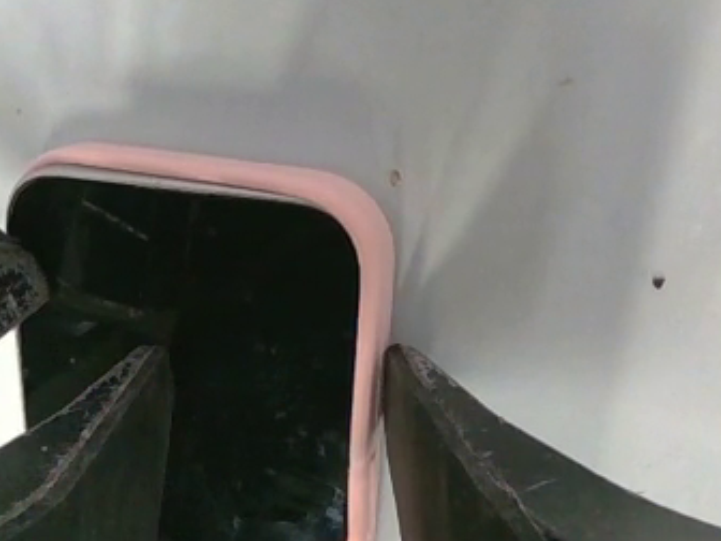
<question>From the camera, how far is point x=511, y=357?</question>
<answer>I'd say 14.4 centimeters.</answer>
<question>Camera distance of point x=217, y=518?</question>
<answer>Looks like 16.1 centimeters.</answer>
<question>Depth-wise, how much farther is point x=149, y=132 than point x=524, y=132?</question>
<answer>About 2.2 centimeters.</answer>
<question>What's the camera's distance to point x=131, y=378?</question>
<answer>The camera is 12.0 centimeters from point x=131, y=378.</answer>
<question>what depth is point x=692, y=280 at</question>
<answer>About 13.1 centimeters from the camera.</answer>
